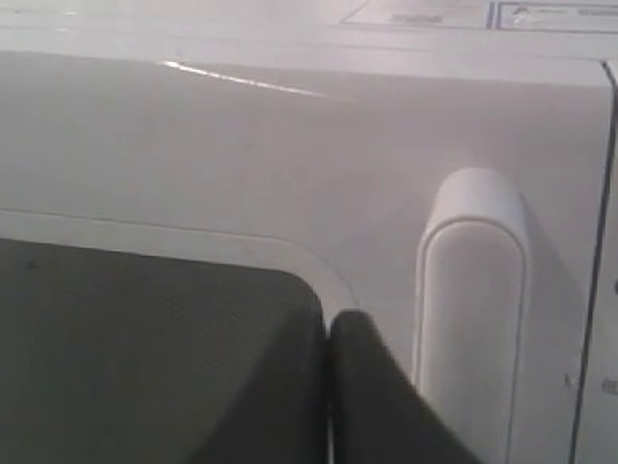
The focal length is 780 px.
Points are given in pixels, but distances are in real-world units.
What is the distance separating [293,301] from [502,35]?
96 mm

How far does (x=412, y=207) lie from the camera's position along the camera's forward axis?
0.590 feet

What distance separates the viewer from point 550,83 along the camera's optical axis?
6.51 inches

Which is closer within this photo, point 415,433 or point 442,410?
point 415,433

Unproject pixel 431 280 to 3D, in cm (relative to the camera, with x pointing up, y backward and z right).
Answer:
(-0.9, -15.3, 2.4)

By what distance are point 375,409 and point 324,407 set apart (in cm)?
1.9

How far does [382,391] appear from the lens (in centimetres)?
9.3

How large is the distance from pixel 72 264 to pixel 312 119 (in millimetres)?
82

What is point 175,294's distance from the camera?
0.209 meters

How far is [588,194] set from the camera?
169mm

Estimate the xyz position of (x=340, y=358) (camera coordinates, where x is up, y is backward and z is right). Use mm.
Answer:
(-16, -104, 4)

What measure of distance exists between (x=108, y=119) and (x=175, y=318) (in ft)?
0.184

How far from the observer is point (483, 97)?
16.8 cm

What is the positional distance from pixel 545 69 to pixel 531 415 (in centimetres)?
8.2

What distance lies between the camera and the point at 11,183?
0.681 ft

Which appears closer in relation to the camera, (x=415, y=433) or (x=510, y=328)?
(x=415, y=433)

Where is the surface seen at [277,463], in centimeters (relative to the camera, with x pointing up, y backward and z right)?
(-2.2, -7.8, -0.3)

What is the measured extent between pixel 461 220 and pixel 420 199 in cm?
3.0

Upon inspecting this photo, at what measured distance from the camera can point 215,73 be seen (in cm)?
18.1

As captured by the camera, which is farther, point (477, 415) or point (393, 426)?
point (477, 415)

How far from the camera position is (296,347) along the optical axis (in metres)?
0.103
